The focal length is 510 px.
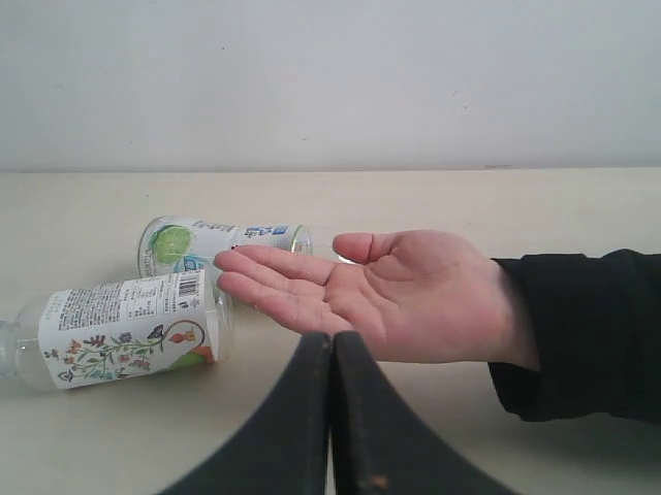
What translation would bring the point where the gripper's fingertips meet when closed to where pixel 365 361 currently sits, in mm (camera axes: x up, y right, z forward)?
(6, 8, -20)

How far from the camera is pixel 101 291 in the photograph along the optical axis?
1.173ft

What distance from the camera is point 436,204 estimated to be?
593mm

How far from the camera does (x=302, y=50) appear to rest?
2.023 feet

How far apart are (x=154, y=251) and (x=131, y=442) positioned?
0.515ft

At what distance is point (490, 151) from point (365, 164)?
16.6 cm

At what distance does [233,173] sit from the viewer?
0.694 m

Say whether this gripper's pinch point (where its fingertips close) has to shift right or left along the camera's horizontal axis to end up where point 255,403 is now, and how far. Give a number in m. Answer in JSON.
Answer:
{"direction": "left", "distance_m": 0.051}

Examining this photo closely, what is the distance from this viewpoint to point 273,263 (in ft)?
0.934

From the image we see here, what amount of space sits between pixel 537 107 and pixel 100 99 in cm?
55.8

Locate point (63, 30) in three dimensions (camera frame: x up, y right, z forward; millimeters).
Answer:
(239, -320, 620)

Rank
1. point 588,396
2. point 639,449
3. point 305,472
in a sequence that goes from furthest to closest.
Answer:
point 639,449 → point 588,396 → point 305,472

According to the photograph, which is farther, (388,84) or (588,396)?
(388,84)

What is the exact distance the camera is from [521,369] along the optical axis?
0.264 meters

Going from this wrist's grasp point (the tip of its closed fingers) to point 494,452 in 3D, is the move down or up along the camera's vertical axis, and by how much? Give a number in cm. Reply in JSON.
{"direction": "down", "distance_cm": 10.8}

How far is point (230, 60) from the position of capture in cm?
62.9

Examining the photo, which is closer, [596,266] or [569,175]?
[596,266]

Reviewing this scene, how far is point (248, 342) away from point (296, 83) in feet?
1.175

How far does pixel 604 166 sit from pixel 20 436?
2.308ft

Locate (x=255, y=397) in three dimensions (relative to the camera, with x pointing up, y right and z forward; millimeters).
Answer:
(-121, -52, 365)

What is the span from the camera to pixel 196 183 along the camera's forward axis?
2.214 ft

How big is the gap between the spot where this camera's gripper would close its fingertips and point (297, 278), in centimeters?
16.2

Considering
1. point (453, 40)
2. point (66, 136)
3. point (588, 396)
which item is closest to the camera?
point (588, 396)

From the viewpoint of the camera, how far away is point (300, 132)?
0.679 metres

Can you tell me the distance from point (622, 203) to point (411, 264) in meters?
0.421

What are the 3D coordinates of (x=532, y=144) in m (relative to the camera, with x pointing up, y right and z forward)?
(0.109, 0.266, 0.671)

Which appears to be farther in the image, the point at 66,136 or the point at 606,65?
the point at 66,136
